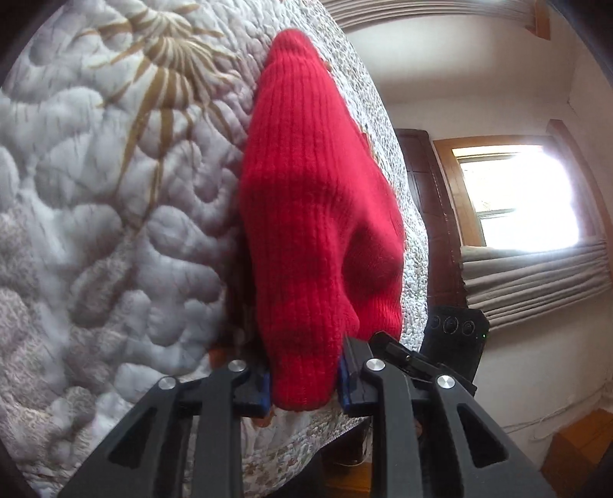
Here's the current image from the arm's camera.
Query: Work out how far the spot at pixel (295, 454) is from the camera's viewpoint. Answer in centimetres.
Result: 14.2
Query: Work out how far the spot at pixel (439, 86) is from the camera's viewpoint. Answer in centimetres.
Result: 151.8
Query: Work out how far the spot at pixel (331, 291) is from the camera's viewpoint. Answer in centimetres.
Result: 8.7
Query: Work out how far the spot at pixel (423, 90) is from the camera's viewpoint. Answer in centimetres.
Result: 163.0
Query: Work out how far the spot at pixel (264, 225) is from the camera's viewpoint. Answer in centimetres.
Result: 8.7
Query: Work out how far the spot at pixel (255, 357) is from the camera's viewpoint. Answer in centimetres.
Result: 8.7
